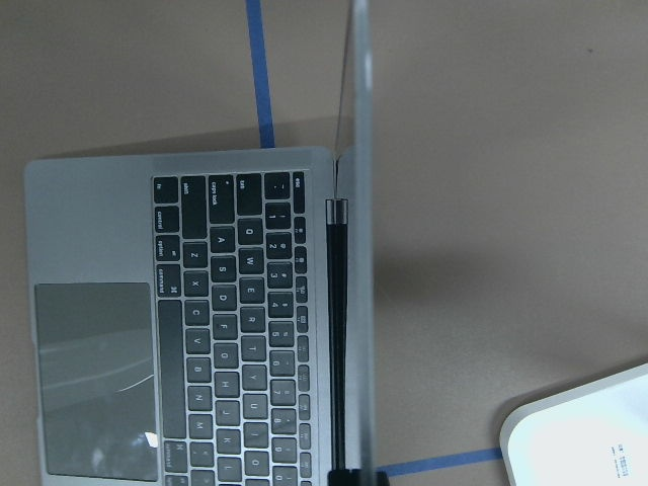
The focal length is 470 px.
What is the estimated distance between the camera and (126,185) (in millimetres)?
330

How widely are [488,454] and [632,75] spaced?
31.4cm

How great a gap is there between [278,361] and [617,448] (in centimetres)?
27.6

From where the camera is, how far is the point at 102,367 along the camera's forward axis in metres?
0.340

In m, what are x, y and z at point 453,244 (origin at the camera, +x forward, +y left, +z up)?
(0.356, -0.098, 0.000)

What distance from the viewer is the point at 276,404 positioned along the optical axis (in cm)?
33.5

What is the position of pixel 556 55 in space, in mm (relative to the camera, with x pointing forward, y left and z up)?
(349, -173, 141)

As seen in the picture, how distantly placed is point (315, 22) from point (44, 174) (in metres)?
0.218

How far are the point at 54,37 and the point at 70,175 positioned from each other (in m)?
0.094

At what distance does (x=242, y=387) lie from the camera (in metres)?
0.335

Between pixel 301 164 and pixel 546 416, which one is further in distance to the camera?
pixel 546 416

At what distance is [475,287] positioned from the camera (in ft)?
1.184

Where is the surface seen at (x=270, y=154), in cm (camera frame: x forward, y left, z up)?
(33.0, 3.7, 6.4)

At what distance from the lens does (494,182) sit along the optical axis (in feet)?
1.162

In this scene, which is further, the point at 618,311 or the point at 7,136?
the point at 618,311

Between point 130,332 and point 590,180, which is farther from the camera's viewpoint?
point 590,180

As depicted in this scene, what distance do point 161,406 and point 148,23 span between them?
0.886ft

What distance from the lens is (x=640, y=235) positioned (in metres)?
0.368

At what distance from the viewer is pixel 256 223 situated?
0.328m

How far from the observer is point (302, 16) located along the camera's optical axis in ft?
1.087

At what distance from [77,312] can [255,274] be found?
132 mm
